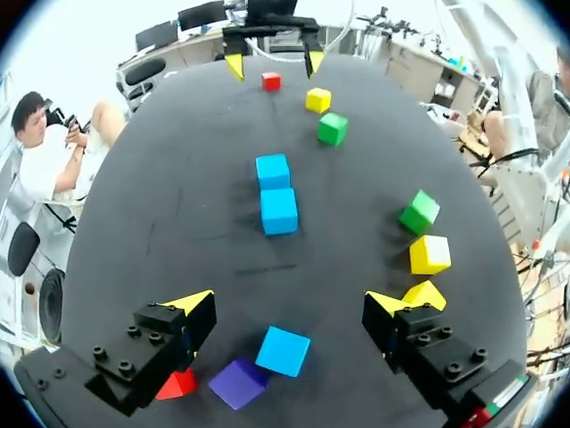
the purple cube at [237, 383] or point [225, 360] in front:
The purple cube at [237, 383]
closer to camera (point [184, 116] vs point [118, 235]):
Point [118, 235]
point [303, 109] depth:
31.2 cm
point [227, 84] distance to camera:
38.6 cm
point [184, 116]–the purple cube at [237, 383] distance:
39.9 cm
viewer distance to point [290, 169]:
23.8 cm
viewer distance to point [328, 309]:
15.6 cm
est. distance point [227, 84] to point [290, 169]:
31.4 cm
